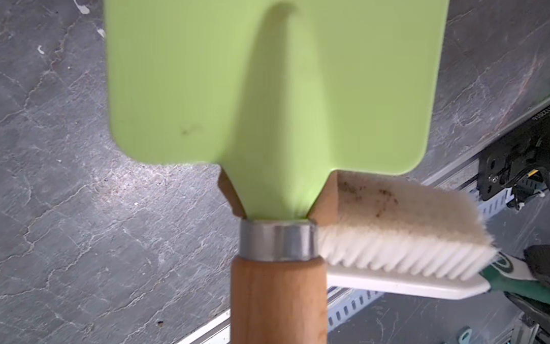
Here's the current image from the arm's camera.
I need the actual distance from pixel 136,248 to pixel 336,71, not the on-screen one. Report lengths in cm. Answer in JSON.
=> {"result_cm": 21.2}
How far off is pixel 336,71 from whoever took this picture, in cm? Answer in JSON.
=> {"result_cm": 7.6}
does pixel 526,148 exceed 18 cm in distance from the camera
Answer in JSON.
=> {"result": true}
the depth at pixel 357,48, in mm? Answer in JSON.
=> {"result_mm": 77}
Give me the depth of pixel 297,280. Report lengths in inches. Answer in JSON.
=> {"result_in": 2.6}
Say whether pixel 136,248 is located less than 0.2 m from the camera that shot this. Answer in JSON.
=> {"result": false}
